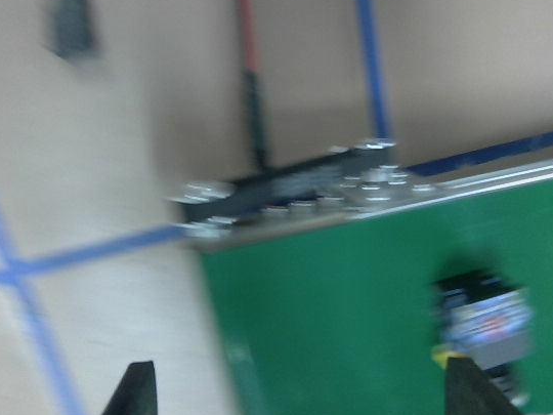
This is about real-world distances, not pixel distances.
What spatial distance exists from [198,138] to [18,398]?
194 mm

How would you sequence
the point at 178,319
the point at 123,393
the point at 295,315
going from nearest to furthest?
the point at 123,393 < the point at 295,315 < the point at 178,319

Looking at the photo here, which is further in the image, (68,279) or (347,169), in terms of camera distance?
(68,279)

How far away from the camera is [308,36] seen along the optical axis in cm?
26.3

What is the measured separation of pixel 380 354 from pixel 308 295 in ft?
0.17

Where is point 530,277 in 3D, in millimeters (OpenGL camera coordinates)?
(133, -36, -254)

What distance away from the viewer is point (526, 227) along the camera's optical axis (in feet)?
0.81

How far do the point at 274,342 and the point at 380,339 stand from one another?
55mm

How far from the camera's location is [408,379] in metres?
0.25

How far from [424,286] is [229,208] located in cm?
10.6

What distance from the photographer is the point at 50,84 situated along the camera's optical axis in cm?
24.2

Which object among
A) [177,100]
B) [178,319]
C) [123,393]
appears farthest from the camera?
[178,319]

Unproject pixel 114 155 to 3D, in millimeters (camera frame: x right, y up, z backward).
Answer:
(-89, 29, -258)

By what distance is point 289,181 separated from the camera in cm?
22.6

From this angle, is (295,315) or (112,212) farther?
(112,212)

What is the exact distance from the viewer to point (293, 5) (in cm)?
25.6

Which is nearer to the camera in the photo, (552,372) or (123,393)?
(123,393)

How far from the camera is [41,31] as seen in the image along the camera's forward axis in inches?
9.19

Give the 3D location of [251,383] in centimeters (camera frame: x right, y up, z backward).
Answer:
(-1.2, -8.6, -23.4)

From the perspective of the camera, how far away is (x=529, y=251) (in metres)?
0.25

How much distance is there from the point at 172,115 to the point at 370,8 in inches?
4.93

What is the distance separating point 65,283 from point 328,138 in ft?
0.57

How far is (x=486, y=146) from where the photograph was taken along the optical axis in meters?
0.31
